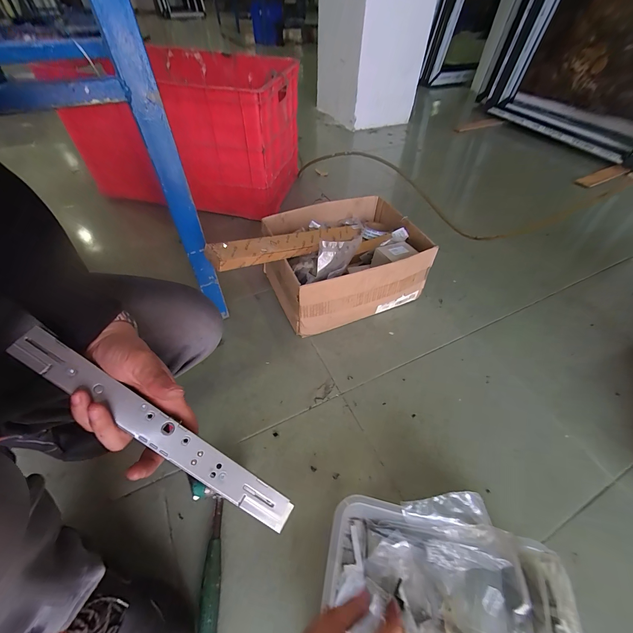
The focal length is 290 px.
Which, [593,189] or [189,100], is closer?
[189,100]

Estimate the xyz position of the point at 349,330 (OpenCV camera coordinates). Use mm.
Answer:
(96, 40, 838)

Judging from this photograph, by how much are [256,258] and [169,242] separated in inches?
27.09

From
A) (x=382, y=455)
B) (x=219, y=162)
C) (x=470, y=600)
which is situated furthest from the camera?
(x=219, y=162)

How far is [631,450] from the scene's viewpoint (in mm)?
628

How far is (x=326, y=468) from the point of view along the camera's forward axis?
585 millimetres

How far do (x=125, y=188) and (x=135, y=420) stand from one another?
1.26 m

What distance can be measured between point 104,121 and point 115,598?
1.32 metres

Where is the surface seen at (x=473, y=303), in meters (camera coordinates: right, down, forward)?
(0.483, -0.040, 0.888)

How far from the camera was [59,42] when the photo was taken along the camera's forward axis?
61.4 centimetres

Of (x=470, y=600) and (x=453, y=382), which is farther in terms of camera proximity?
(x=453, y=382)

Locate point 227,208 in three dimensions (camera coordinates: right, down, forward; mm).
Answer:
(-358, -438, 1166)

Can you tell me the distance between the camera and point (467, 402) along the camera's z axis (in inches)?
27.09

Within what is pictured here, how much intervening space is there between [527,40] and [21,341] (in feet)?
9.09

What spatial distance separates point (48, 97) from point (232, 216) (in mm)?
769

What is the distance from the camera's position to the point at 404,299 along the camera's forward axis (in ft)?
2.79

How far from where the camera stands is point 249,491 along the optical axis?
0.993 feet

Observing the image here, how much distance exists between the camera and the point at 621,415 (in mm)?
684

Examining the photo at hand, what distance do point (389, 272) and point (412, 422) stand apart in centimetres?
35.9

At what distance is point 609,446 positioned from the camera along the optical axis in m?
0.64

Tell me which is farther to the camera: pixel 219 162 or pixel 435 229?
pixel 435 229

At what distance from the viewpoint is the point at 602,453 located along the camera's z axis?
0.62 m

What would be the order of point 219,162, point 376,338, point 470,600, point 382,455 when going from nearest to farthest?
point 470,600 → point 382,455 → point 376,338 → point 219,162
